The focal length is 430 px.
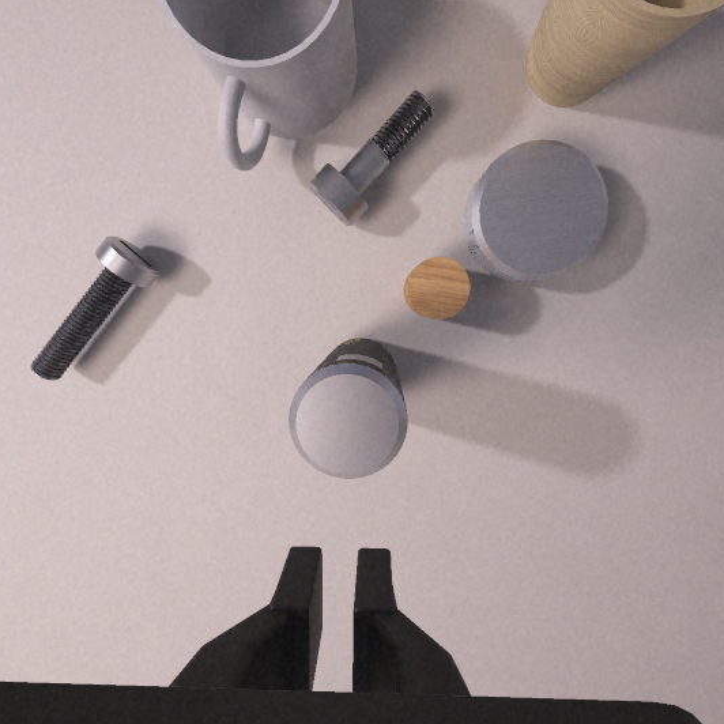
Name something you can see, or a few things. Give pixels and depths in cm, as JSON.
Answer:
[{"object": "bolt", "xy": [370, 161], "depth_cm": 26.9}, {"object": "cup", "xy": [610, 33], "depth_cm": 19.8}, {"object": "can", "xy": [350, 411], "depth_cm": 18.4}, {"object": "cylinder", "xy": [437, 287], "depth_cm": 26.0}, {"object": "mug", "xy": [261, 31], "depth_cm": 28.4}]

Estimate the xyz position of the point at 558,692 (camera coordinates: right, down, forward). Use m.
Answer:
(0.164, 0.275, 0.349)

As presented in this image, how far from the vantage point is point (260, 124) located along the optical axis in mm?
270

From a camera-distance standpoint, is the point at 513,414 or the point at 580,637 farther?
the point at 580,637

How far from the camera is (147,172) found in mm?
303

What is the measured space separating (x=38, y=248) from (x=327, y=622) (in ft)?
1.19

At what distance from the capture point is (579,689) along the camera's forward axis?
348 millimetres

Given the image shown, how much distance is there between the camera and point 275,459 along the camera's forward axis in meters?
0.33

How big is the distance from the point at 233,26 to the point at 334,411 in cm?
27.1

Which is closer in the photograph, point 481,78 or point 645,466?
point 481,78

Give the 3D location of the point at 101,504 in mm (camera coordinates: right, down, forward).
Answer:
(-207, 113, 342)

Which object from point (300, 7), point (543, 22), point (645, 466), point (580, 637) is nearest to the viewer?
point (543, 22)

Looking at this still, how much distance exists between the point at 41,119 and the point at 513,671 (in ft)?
1.81

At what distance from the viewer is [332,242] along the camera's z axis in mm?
305

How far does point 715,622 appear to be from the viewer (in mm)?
335

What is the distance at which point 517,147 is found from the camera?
0.26m

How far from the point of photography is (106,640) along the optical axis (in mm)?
360

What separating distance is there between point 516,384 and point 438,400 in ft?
0.19
